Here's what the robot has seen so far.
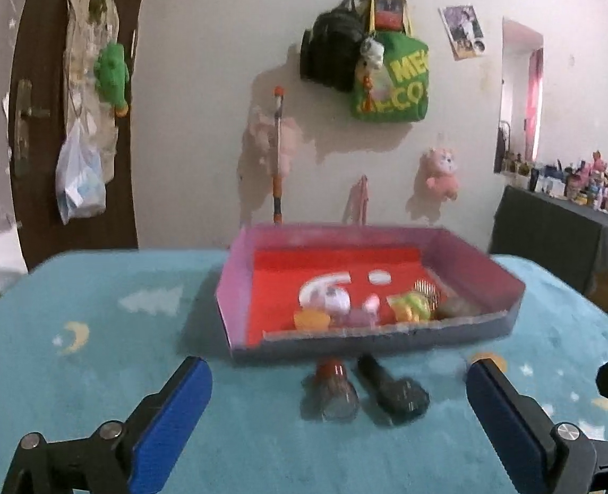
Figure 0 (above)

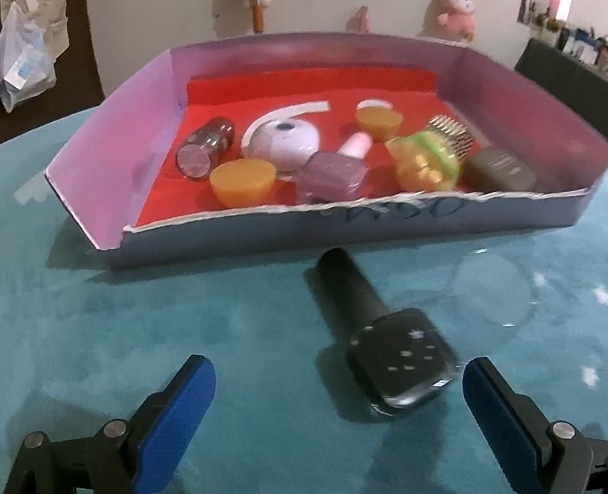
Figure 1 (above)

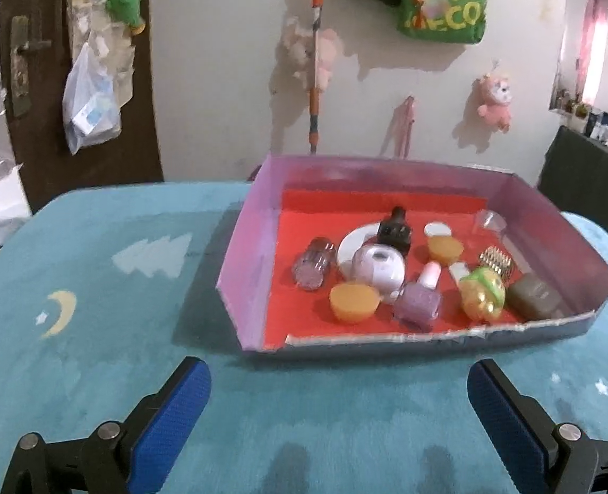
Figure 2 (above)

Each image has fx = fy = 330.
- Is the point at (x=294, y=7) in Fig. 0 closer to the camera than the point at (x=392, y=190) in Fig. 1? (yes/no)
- No.
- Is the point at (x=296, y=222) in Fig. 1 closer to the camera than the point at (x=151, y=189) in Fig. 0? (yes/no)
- Yes.
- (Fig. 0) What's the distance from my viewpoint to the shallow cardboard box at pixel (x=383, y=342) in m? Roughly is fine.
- 0.3 m.
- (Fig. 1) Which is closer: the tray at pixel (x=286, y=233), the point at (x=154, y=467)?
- The point at (x=154, y=467).
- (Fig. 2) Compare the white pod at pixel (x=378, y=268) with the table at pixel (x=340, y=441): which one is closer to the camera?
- The table.
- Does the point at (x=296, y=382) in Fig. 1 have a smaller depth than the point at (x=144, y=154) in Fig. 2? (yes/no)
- Yes.
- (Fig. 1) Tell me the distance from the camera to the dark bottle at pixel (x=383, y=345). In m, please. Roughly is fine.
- 0.1 m.
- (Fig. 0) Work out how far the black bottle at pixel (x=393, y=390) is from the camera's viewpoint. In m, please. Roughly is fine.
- 0.2 m.
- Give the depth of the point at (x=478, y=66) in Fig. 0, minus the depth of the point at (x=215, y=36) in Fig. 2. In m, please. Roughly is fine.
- 0.2 m.
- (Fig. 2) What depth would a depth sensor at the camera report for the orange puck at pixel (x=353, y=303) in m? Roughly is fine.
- 0.2 m.
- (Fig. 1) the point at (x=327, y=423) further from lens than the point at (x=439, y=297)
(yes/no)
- No.
